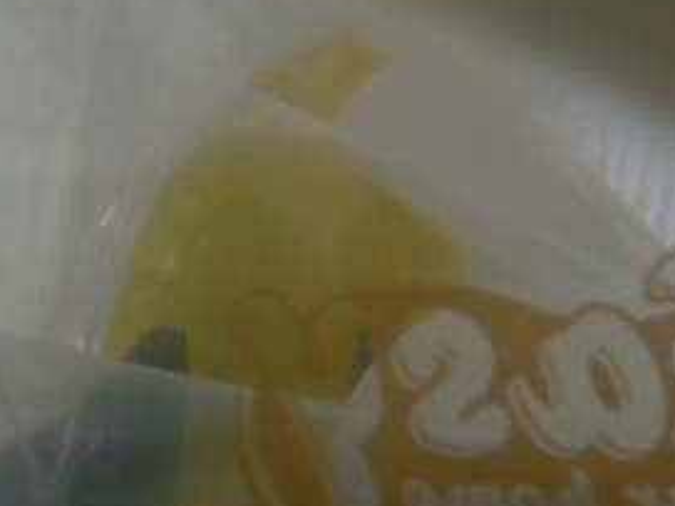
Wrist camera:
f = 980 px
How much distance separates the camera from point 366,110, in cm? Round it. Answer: ~18 centimeters
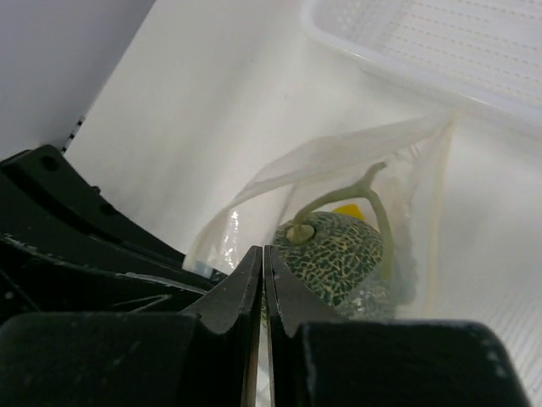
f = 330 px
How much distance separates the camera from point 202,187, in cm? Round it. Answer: ~47 centimeters
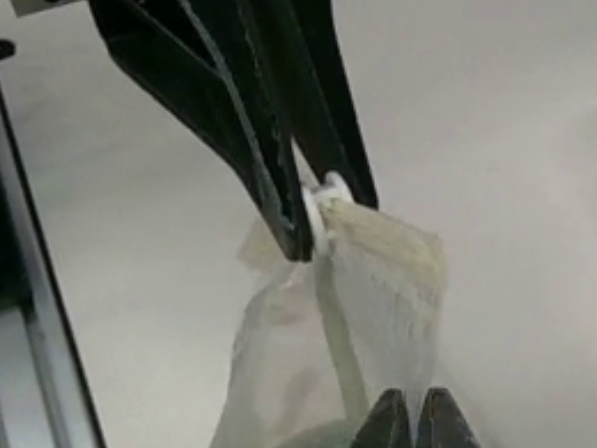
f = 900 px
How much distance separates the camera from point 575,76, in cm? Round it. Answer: ~62 centimeters
